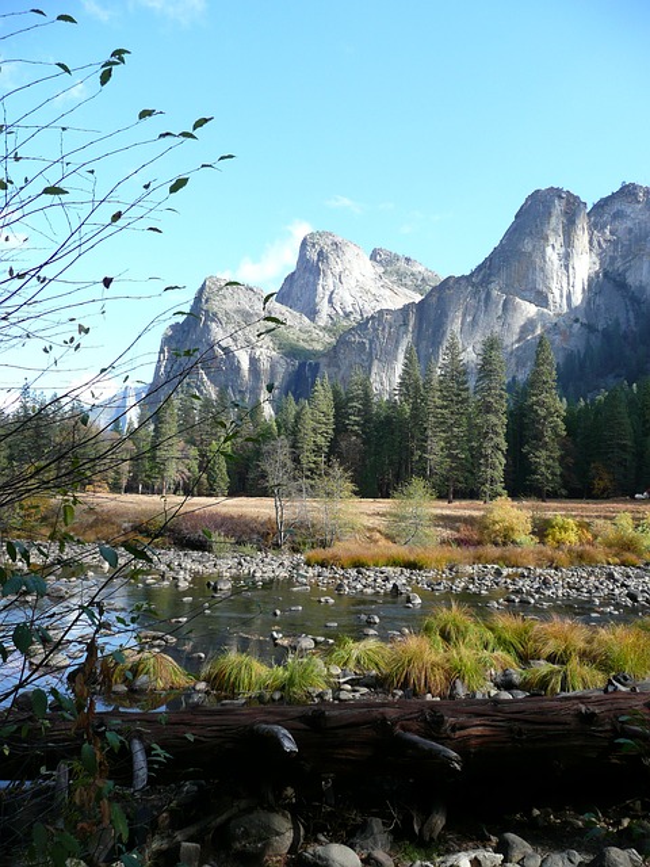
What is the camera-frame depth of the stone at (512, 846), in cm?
358.5
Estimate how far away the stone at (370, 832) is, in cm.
375.9
